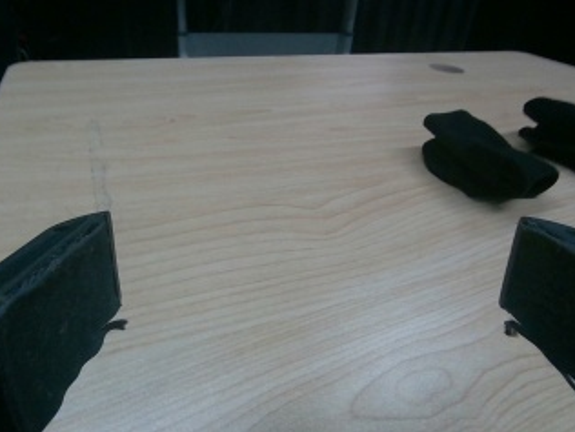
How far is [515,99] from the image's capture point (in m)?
0.478

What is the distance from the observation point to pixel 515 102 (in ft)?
1.521

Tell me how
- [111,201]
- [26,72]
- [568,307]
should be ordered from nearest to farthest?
1. [568,307]
2. [111,201]
3. [26,72]

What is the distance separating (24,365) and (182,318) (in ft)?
0.370

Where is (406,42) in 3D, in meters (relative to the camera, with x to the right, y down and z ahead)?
(0.581, -0.846, 1.946)

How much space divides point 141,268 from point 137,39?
1543 mm

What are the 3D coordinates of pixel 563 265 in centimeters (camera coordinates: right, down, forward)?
(5.3, 0.9, 7.7)

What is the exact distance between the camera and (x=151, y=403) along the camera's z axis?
5.31 inches

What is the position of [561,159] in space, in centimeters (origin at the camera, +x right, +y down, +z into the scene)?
(22.6, -4.7, 33.2)

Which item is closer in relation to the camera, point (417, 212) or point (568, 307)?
point (568, 307)

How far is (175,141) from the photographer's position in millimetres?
303

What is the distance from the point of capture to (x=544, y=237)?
0.267 feet

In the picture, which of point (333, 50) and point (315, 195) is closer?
point (315, 195)

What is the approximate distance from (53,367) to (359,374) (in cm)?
11.7

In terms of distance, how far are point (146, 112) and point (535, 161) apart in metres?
0.306

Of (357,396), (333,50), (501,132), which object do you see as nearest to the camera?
(357,396)

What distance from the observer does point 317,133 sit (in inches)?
13.30

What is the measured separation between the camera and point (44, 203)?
22.3 cm

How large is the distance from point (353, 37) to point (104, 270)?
1.962 metres

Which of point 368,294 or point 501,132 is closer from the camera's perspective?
point 368,294

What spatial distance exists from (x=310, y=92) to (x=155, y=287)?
31.5 centimetres

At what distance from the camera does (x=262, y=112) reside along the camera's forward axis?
1.212ft

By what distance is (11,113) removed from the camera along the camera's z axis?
1.047ft
